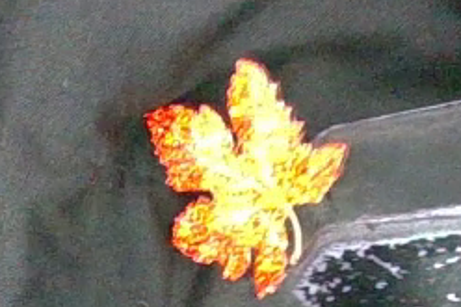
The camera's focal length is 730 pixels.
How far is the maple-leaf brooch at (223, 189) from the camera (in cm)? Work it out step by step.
True size ≈ 3.8 cm
Opposite edges: (172, 242), (294, 117)
Size in pixels = √((294 − 172)² + (242 − 117)²) = 175 px
Distance from the camera = focal length × true size / size in pixels = 730 × 3.8 / 175 = 15.9 cm
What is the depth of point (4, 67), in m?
0.141
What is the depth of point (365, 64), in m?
0.157
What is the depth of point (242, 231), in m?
0.153
